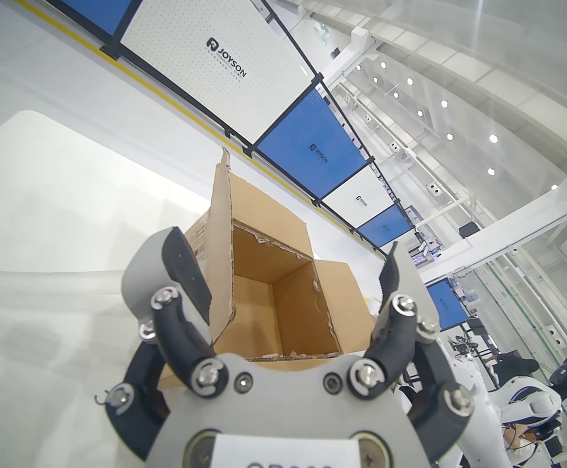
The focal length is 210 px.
Judging by depth only, is the spot at pixel 307,354 nearer to the viewer than the spot at pixel 309,116? True or false?
true
Given 0.7 meters, is the spot at pixel 121,87 nearer the camera than that? True or false?
false
Range to the spot at pixel 431,280?
It's about 6.20 meters away.
How far away does the spot at pixel 326,220 sit from the point where this was shot?
I'd estimate 3.59 meters.
Of the spot at pixel 110,372 and the spot at pixel 454,157, which sits deeper in the scene?
Probably the spot at pixel 454,157.
How far is the spot at pixel 307,354 located from the spot at pixel 309,116?
approx 2.56 meters
Measure the spot at pixel 431,280 to the spot at pixel 326,220, straight line.
4.74 meters
